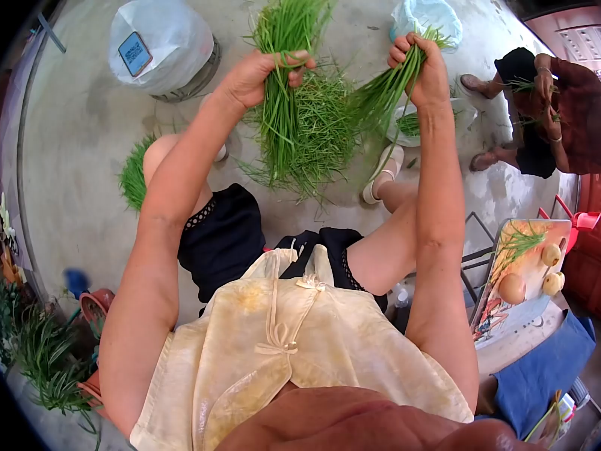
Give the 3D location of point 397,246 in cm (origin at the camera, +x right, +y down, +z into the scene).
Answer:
(18.4, 4.0, 41.3)

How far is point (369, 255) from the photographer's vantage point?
46.4 centimetres

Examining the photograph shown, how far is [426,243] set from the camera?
332mm

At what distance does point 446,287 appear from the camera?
24.4 cm

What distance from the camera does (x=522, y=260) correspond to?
15.01 inches

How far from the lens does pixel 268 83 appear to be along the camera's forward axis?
0.892 feet

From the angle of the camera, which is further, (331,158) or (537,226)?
(331,158)

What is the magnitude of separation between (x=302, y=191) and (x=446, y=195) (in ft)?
1.904

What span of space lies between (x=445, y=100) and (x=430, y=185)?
131 mm

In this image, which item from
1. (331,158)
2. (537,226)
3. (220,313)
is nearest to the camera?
(220,313)

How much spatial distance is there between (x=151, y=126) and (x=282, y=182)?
0.574 meters

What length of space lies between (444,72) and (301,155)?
0.592 m

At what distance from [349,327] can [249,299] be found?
13.1cm

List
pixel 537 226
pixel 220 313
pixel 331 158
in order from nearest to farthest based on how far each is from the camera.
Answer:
pixel 220 313 < pixel 537 226 < pixel 331 158

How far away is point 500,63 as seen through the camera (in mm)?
448

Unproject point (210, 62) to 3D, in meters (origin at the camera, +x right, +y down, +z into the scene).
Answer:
(-0.323, -0.553, 0.604)

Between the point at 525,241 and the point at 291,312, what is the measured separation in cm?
58.0

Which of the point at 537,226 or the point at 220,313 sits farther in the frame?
the point at 537,226

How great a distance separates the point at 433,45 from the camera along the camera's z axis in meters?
0.195

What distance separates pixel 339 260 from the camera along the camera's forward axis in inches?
19.53

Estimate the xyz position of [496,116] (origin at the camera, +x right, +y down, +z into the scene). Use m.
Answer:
(0.971, -0.549, 0.742)

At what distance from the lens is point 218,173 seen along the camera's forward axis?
78.4 centimetres
